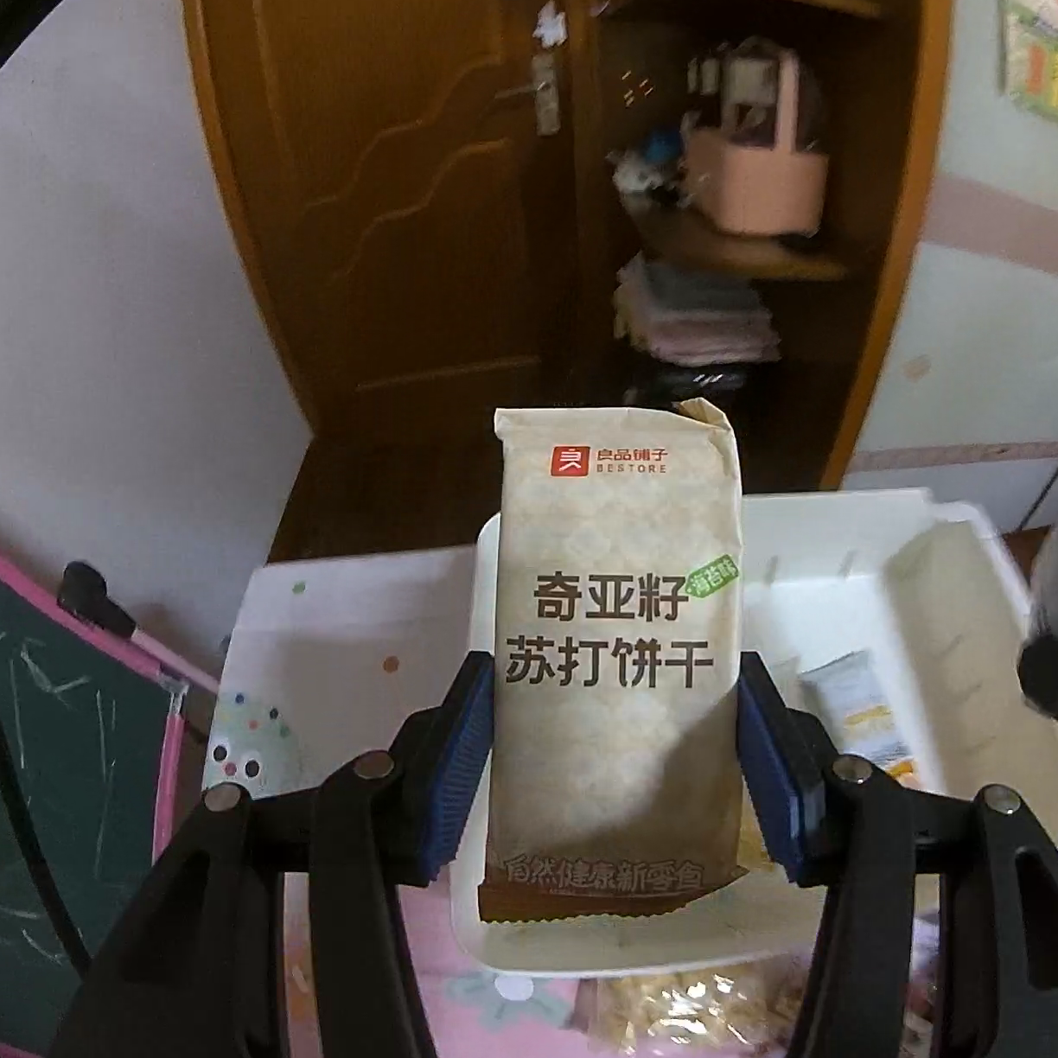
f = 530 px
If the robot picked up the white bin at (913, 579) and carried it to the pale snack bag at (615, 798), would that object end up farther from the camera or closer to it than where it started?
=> Closer
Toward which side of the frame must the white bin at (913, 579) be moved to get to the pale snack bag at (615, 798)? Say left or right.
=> Left
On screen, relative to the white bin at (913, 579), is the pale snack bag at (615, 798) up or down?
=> Down
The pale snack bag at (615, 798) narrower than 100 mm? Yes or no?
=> Yes
